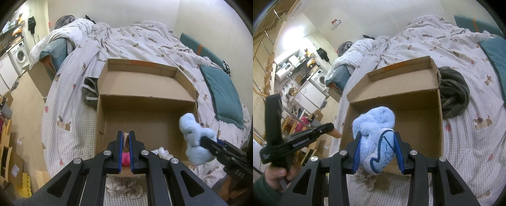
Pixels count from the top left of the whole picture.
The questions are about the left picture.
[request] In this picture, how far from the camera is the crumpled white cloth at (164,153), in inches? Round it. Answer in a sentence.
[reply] It's 10 inches away.
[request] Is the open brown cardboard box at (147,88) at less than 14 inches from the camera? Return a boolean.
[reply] True
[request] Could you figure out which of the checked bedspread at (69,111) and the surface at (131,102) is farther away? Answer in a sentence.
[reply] The checked bedspread at (69,111) lies farther out.
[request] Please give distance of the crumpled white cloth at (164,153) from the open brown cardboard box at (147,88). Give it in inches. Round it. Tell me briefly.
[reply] Estimated: 8 inches.
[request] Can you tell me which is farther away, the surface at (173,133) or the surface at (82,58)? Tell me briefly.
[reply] Farther: the surface at (82,58)
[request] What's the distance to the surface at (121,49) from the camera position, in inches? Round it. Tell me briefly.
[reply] Around 26 inches.
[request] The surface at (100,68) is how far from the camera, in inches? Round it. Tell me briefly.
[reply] 19 inches, roughly.
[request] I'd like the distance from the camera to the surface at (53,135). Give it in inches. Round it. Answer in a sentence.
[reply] Its depth is about 10 inches.
